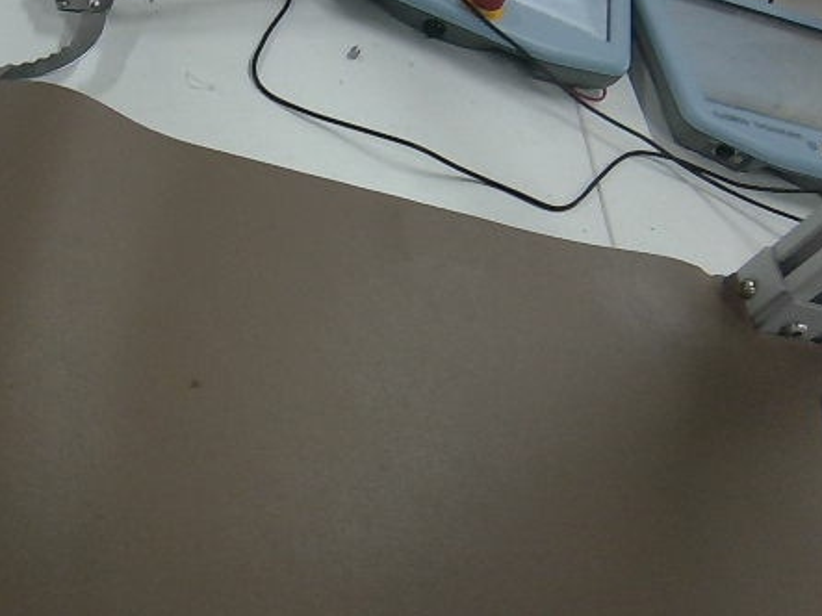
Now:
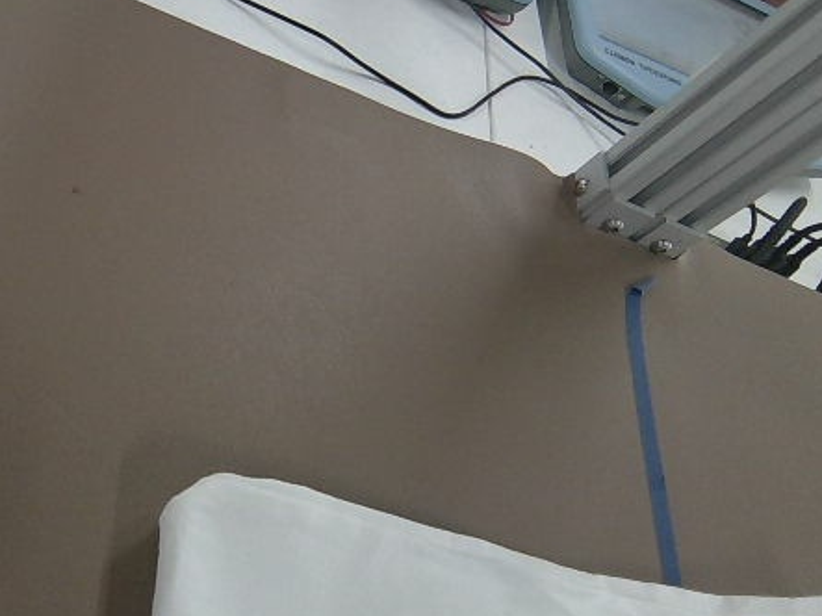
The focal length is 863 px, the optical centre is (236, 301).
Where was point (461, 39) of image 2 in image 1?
[555, 123]
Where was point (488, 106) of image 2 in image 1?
[598, 191]
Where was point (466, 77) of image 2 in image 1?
[568, 163]
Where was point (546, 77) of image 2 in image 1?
[653, 149]
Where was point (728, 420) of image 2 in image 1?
out of view
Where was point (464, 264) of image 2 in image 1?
[635, 401]
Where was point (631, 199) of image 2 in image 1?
[814, 299]
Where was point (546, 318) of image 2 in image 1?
[741, 452]
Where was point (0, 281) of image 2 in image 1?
[127, 509]
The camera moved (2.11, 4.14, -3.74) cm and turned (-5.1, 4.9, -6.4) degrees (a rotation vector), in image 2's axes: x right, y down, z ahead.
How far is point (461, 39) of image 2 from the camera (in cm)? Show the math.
In image 1: (555, 123)
Lens distortion: small
With the camera's turn undone = (555, 123) rotated by (5.1, -4.9, 6.4) degrees = (501, 80)
Disparity in y = 80 - 39 = 41 px
Pixels from centre = 80 - 301 = -221 px
Depth = (focal length * move down - pixels from centre * move ahead) / disparity = (863 * 4.14 - (-221) * (-3.74)) / 41 = (3572.82 - 826.54) / 41 = 2746.28 / 41 = 67.0 cm
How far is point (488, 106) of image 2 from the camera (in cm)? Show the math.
In image 1: (598, 191)
Lens distortion: small
With the camera's turn undone = (598, 191) rotated by (5.1, -4.9, 6.4) degrees = (532, 153)
Disparity in y = 153 - 106 = 47 px
Pixels from centre = 153 - 301 = -148 px
Depth = (focal length * move down - pixels from centre * move ahead) / disparity = (863 * 4.14 - (-148) * (-3.74)) / 47 = (3572.82 - 553.52) / 47 = 3019.3 / 47 = 64.2 cm
